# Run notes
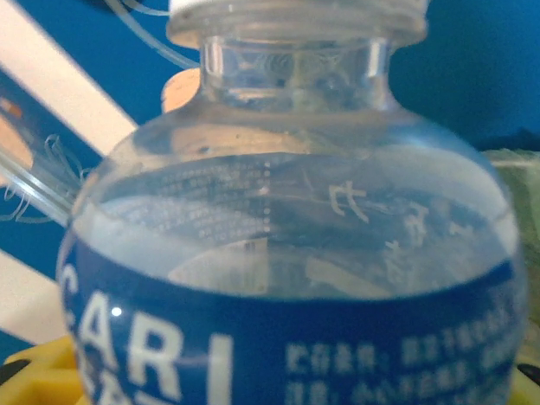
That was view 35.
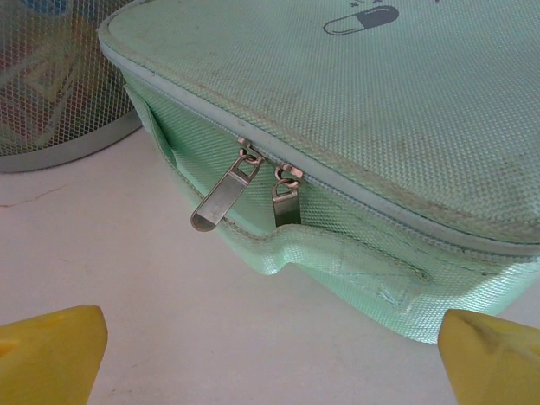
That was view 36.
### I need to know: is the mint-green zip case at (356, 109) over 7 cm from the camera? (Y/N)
Y

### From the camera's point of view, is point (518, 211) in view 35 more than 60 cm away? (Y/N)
N

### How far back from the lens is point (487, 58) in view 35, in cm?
Approximately 19.9 cm.

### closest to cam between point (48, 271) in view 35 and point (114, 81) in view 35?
Point (114, 81) in view 35 is nearer the lens.

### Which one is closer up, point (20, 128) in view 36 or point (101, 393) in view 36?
The nearer one is point (101, 393) in view 36.

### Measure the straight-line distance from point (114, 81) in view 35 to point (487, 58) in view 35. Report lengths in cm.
32.6 cm

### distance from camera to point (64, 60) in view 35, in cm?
Close to 35.1 cm.

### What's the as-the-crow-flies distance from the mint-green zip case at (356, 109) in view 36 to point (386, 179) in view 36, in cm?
It comes to 3.3 cm.

